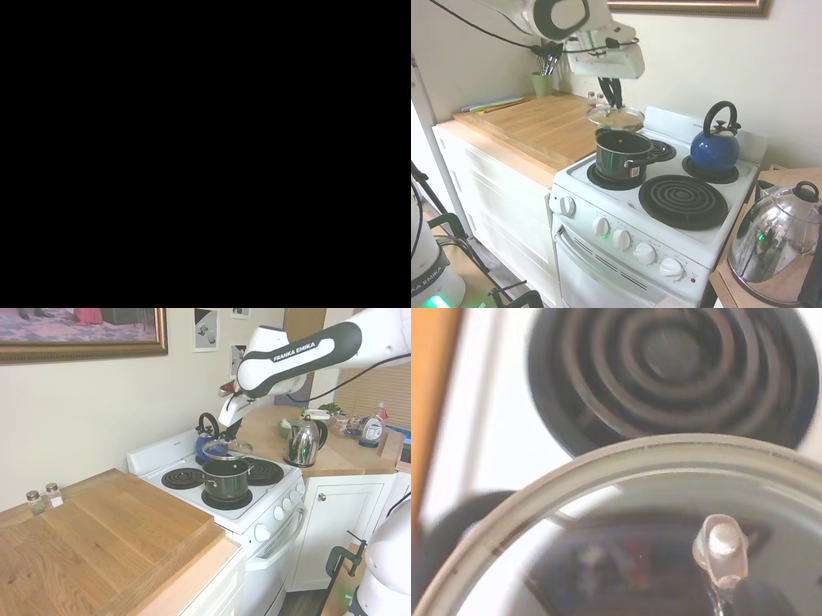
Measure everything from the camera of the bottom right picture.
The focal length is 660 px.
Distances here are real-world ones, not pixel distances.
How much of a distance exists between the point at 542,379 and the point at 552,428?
0.107ft

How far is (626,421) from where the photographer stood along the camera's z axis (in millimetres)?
394

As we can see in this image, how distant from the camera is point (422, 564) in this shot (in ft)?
1.177

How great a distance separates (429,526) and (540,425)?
86 millimetres

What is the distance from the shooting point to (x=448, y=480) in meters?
0.378

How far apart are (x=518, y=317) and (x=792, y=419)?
0.598 feet

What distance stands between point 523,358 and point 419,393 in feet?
0.214

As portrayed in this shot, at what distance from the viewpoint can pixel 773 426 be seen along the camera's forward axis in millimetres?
406

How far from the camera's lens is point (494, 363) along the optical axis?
40.5cm

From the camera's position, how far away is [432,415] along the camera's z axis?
0.390 m

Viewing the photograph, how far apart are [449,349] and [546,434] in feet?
0.268

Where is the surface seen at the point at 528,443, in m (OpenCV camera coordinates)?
(-0.052, -0.011, 0.390)

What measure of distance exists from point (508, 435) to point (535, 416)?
20mm

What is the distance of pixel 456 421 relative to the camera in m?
0.391

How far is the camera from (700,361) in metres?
0.414

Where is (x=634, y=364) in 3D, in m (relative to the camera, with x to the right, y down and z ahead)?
(0.011, -0.060, 0.406)

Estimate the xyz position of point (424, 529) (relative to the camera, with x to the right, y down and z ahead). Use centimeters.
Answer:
(-10.5, 3.7, 36.7)

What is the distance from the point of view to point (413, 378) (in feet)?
1.294
